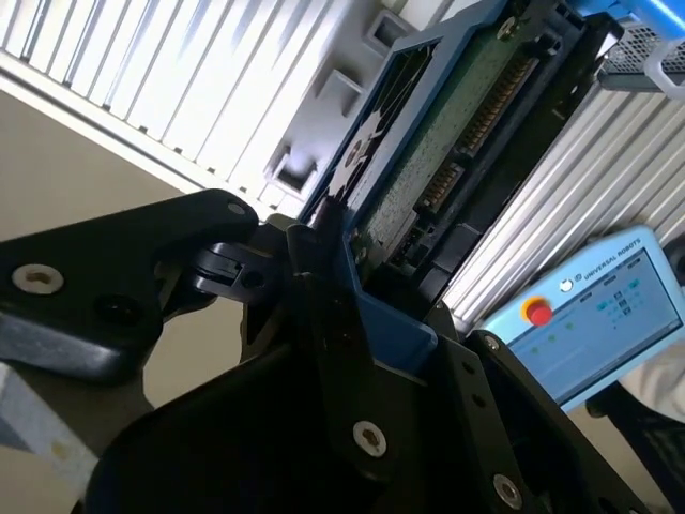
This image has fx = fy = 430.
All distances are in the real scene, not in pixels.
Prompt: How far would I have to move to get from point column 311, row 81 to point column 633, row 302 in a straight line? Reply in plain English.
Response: Best guess: 0.503 m.

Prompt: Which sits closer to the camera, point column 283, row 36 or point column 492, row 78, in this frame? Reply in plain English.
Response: Point column 492, row 78, it seems.

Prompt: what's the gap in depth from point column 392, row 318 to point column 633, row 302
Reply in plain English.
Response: The gap is 0.452 m.

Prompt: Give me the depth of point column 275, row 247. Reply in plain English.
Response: The camera is 0.119 m from point column 275, row 247.

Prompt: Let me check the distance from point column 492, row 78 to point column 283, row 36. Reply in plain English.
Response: 0.376 m or so.

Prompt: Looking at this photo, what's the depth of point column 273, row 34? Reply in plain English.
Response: Somewhere near 0.427 m.

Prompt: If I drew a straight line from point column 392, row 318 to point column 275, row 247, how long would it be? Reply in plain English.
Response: 0.038 m

